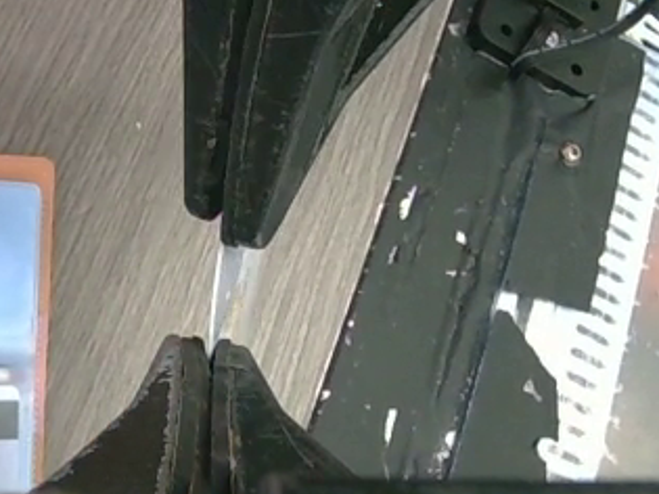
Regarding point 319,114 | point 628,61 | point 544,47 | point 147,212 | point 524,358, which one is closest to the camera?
point 319,114

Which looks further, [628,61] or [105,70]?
[628,61]

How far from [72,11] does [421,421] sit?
0.706ft

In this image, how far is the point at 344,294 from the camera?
33.6cm

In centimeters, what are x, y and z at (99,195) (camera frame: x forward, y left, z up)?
(30.4, 8.7, 1.9)

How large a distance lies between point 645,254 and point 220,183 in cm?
32.5

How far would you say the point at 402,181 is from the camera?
0.360 meters

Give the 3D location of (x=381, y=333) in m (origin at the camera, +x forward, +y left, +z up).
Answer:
(0.338, -0.020, -0.035)

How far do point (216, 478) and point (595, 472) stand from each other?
1.028ft

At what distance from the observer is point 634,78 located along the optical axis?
42.9 centimetres

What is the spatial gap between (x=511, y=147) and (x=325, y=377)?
143 millimetres

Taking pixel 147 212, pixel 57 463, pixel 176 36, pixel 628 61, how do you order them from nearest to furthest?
pixel 57 463 < pixel 147 212 < pixel 176 36 < pixel 628 61

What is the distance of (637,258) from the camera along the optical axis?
40.1 cm

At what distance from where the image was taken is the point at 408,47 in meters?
0.379

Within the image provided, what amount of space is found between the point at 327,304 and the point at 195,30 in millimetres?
232

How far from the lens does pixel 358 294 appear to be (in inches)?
13.36

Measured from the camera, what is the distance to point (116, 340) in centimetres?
29.4

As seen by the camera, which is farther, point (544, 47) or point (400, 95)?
point (544, 47)

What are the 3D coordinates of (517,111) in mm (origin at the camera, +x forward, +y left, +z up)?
(394, -86, 62)

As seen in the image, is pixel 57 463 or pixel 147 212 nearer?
pixel 57 463

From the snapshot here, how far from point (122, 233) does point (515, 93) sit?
0.199 metres

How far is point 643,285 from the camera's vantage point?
39.8cm

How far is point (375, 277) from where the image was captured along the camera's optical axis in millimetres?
344
